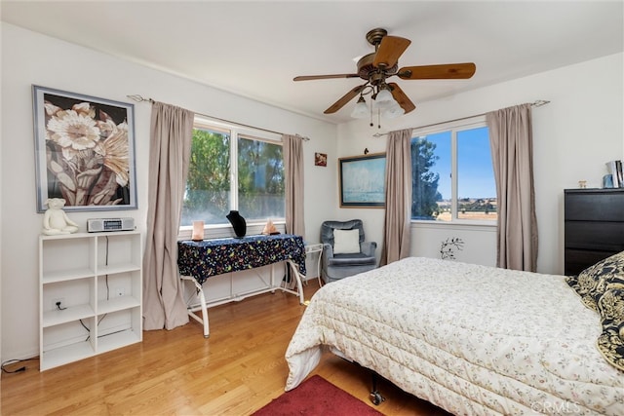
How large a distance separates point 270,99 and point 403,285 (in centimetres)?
286

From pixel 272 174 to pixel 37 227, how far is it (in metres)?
2.42

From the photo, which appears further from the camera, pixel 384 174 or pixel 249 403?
pixel 384 174

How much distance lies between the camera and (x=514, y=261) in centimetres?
298

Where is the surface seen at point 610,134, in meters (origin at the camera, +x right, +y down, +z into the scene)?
(2.70, -0.66, 2.58)

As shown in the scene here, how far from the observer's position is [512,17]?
2.05m

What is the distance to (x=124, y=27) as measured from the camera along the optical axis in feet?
7.11

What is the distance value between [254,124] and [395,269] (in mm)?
2514

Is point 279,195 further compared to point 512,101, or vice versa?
point 279,195

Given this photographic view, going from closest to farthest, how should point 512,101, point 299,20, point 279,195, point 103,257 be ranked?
point 299,20
point 103,257
point 512,101
point 279,195

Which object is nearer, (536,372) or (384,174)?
(536,372)

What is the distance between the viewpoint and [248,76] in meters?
3.00

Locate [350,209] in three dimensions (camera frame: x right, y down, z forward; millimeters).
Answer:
(630, 32, 4672)

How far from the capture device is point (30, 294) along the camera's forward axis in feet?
7.37

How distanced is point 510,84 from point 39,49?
4.39 meters

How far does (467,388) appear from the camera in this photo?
128cm

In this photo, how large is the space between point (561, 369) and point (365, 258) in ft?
8.78

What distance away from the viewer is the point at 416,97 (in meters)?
3.65

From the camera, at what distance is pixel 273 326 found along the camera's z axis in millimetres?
2801

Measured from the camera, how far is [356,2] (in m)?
1.89

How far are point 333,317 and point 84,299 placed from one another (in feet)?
7.28

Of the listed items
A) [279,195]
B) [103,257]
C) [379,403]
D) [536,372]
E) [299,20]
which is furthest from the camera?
[279,195]

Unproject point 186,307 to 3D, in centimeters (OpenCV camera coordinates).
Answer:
(-129, 102, 293)
